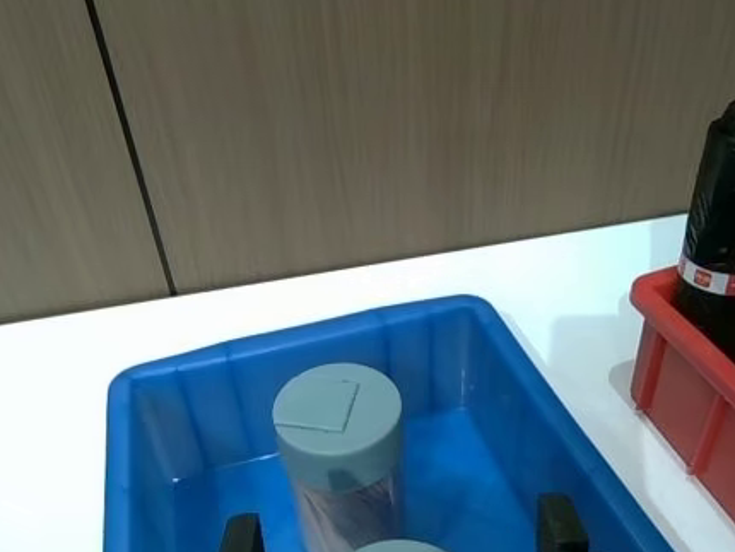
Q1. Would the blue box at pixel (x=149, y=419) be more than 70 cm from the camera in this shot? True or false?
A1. false

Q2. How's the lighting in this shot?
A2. bright, with the white areas washed out

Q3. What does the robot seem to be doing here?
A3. picking or placing a lidded container

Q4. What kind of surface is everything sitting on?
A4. a white tabletop against a wood-look panel

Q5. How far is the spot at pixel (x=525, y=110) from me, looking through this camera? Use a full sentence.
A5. The spot at pixel (x=525, y=110) has a depth from the camera of 45.4 cm.

